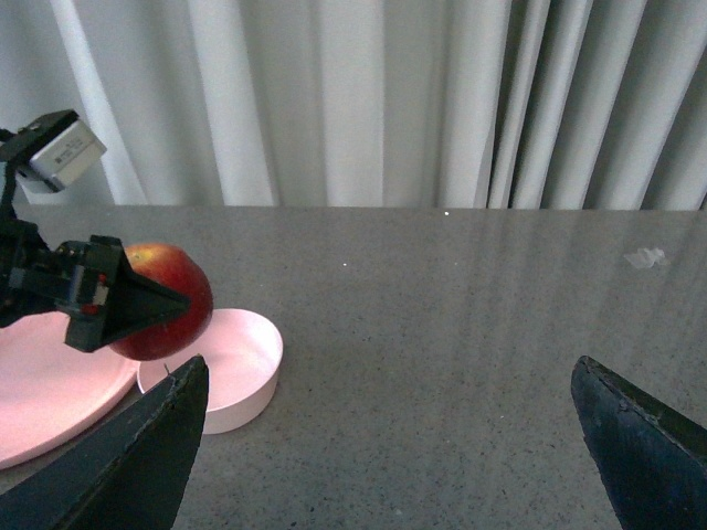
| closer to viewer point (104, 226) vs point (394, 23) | point (394, 23) |
